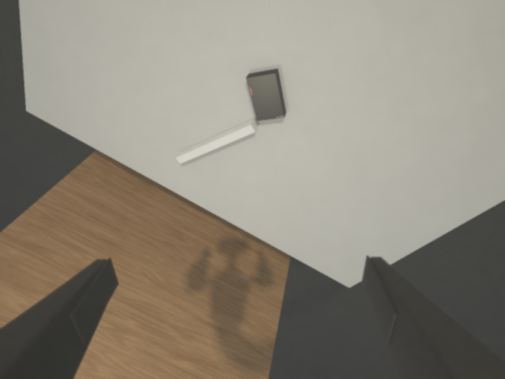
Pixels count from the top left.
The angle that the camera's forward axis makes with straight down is 43°.
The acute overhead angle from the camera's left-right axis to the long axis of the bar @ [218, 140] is 31°.
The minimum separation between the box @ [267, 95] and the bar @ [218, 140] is 1.0 centimeters.
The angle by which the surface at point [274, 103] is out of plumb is 90°.
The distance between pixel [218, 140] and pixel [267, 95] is 11.1 centimeters.
